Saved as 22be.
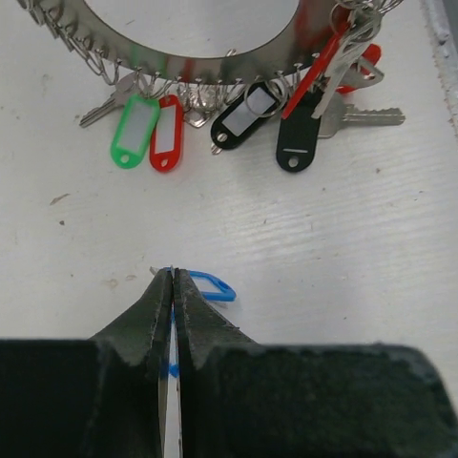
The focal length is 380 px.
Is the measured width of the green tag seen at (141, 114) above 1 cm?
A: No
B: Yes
B
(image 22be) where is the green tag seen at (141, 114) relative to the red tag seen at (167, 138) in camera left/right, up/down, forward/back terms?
left: 1.6 cm, up: 1.7 cm and forward: 0.5 cm
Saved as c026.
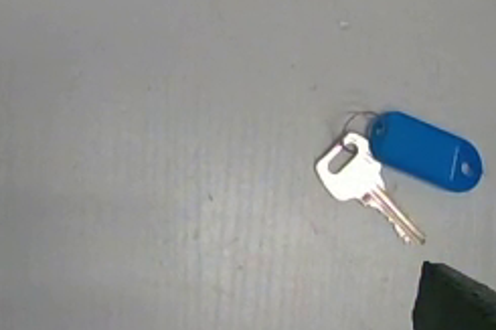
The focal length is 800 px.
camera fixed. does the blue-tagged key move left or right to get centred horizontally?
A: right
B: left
B
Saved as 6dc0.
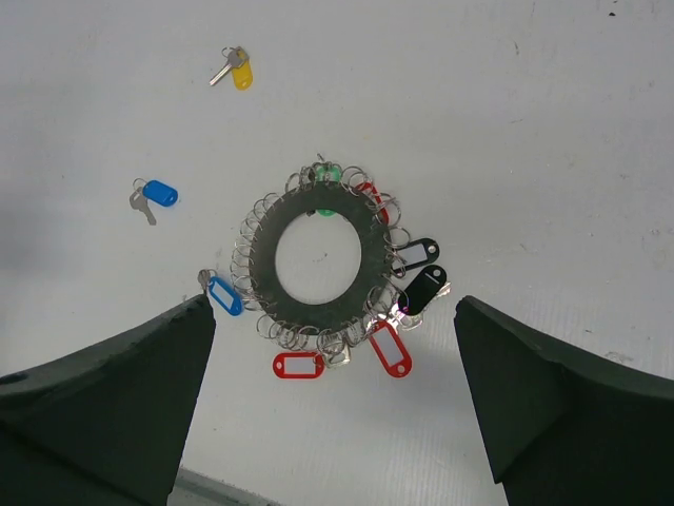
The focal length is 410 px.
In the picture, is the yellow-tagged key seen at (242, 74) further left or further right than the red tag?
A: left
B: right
A
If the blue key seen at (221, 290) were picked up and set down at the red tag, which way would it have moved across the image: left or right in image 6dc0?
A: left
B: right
B
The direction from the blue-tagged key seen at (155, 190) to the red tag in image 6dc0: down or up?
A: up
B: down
B
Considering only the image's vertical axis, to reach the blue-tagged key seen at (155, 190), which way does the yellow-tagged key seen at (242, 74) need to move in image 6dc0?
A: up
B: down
B
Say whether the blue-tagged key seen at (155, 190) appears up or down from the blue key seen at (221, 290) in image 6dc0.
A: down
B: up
B
